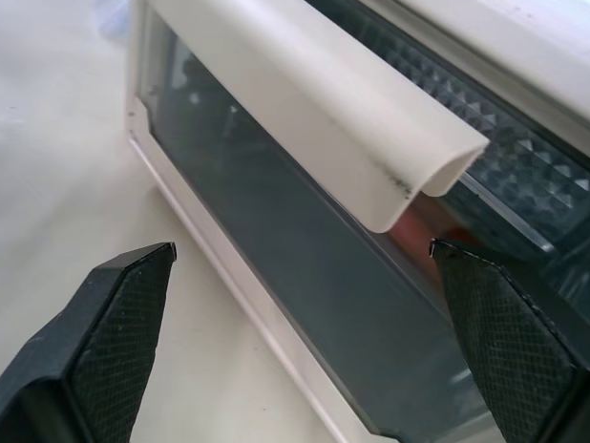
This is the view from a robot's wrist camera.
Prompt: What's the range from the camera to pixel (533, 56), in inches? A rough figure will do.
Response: Roughly 3 in.

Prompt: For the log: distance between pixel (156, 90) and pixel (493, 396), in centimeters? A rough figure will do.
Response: Roughly 22 cm.

